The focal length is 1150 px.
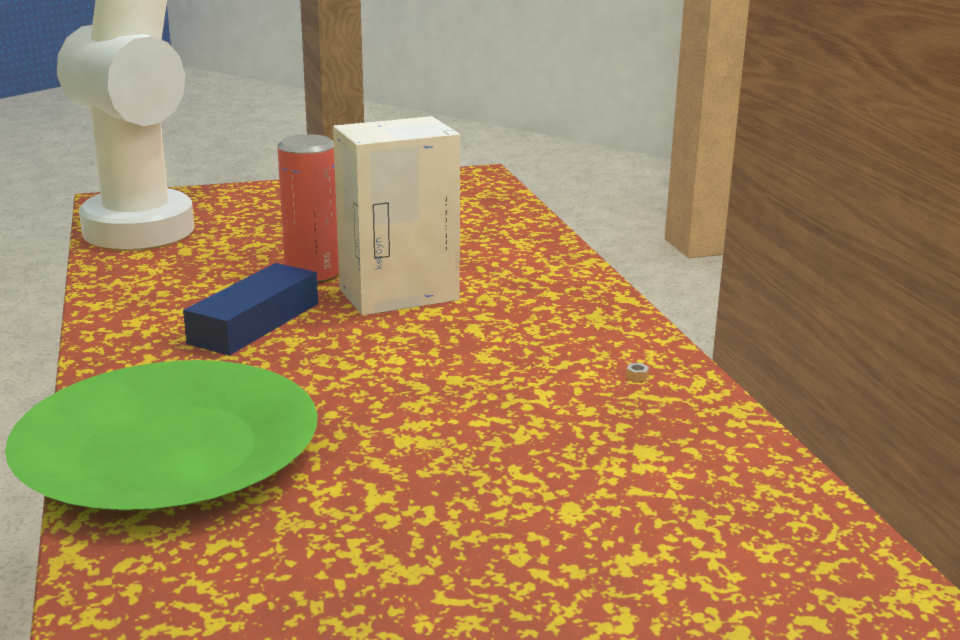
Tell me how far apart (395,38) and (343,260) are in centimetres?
347.4

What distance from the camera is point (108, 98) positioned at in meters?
1.106

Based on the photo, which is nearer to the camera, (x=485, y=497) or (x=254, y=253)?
(x=485, y=497)

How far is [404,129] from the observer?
1015 millimetres

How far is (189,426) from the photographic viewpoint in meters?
0.838

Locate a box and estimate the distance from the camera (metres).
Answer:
[398, 213], 1.010 metres

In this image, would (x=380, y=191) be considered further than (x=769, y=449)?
Yes

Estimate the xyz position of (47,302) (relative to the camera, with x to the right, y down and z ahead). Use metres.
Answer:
(-1.008, -0.041, 2.689)

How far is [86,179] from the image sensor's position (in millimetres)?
3570

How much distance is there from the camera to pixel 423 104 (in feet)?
14.445

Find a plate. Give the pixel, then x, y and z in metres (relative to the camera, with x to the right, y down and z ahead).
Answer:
(161, 434), at (-0.228, 0.082, 0.827)

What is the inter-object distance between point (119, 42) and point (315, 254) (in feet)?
0.921

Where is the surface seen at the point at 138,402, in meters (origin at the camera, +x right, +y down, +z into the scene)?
(-0.256, 0.062, 0.864)

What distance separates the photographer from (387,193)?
3.275 feet

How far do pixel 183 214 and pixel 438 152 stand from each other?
33.5 centimetres

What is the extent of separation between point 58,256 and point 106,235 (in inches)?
75.96

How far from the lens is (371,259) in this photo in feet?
3.333

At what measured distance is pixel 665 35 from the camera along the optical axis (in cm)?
372.5
